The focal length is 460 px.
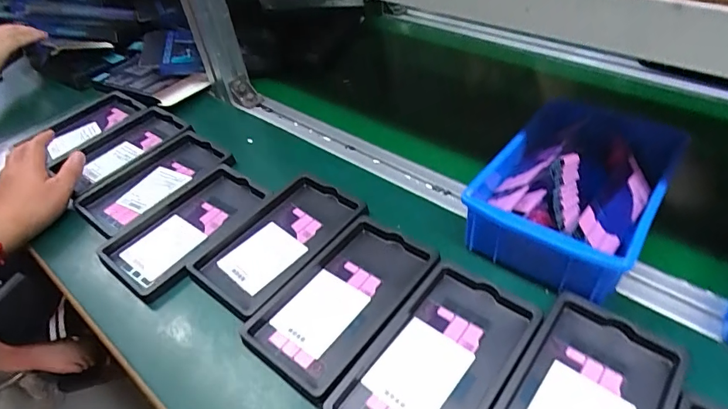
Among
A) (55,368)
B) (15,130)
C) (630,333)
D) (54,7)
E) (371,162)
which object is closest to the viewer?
(630,333)

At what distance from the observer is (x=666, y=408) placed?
0.291 metres

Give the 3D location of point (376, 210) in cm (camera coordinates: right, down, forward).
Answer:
(1.4, 0.6, 51.1)

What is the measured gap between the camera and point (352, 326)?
370 millimetres

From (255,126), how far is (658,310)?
1.575ft

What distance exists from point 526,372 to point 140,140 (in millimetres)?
518

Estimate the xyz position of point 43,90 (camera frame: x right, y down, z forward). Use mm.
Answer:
(-511, -181, 727)

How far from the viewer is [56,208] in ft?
1.608

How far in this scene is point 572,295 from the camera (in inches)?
13.93

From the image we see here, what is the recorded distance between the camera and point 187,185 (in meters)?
0.501

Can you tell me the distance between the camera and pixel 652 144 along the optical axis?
1.302 ft

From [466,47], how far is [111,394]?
1.131 m

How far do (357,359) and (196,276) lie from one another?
0.563ft

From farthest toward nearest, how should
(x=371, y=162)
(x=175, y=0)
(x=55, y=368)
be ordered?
(x=55, y=368) → (x=175, y=0) → (x=371, y=162)

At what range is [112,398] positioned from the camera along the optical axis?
1.118m

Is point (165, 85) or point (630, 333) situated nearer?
point (630, 333)

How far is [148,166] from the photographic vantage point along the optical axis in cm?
54.2

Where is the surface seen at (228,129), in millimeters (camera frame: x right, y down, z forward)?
(-183, -101, 619)

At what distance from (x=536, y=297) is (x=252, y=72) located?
52.9cm

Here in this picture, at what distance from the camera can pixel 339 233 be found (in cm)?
42.8

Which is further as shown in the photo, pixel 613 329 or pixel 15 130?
pixel 15 130

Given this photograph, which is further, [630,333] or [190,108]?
[190,108]

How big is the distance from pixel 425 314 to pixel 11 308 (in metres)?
1.017
